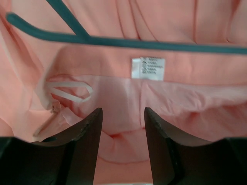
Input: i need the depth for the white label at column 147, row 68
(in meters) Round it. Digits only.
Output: 0.21
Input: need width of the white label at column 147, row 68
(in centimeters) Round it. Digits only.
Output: 3
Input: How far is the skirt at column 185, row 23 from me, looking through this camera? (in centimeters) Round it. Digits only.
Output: 20
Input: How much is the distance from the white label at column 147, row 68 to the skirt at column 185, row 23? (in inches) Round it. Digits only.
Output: 3
